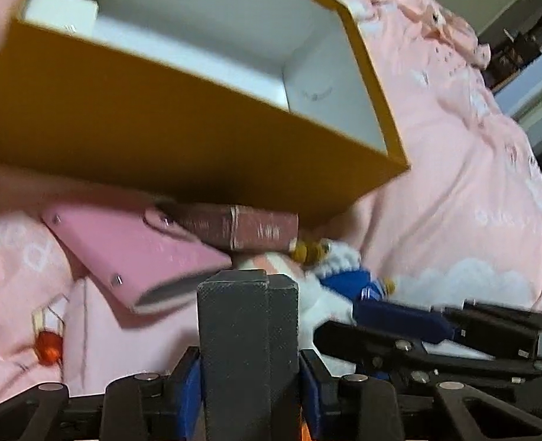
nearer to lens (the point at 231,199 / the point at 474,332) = the point at 474,332
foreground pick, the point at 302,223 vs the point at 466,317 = the point at 466,317
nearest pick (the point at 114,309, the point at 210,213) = the point at 114,309
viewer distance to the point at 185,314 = 23.5 centimetres
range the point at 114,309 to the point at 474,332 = 18.5 centimetres
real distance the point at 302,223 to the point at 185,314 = 18.0 centimetres
